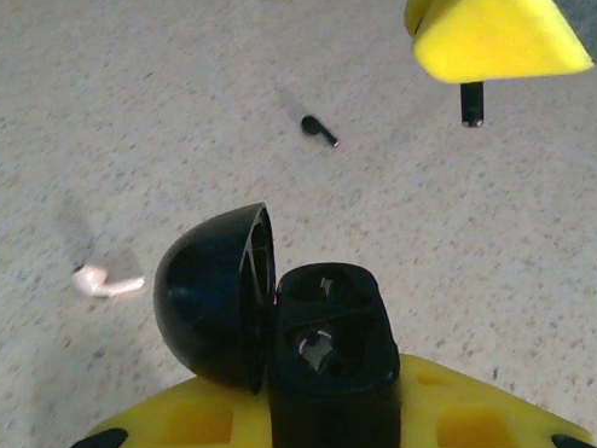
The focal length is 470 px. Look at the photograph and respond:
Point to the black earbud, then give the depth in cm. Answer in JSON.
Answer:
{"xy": [319, 129], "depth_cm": 33.2}

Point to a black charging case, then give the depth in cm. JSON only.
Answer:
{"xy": [329, 367], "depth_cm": 7.1}

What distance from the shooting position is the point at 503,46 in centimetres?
10.1

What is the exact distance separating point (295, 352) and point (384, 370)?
0.014 m

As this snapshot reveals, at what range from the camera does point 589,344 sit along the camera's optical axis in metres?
0.232

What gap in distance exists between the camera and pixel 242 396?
0.071 metres

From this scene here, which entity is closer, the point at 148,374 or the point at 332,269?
the point at 332,269

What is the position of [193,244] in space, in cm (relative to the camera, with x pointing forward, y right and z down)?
(7.4, -1.6, 0.3)

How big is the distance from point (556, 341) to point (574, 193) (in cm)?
12.5

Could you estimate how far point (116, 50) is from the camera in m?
0.408

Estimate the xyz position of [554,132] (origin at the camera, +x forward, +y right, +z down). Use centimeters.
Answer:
(35.7, 20.3, -7.3)

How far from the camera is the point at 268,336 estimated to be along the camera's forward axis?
78 millimetres

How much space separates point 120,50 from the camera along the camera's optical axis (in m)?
0.408

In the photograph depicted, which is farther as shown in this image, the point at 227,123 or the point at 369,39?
the point at 369,39

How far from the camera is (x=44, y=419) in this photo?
20.2cm

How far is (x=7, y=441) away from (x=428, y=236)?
8.81 inches

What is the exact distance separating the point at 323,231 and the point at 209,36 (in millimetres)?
254

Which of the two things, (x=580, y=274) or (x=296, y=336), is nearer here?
(x=296, y=336)

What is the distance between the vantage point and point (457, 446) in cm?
6.7
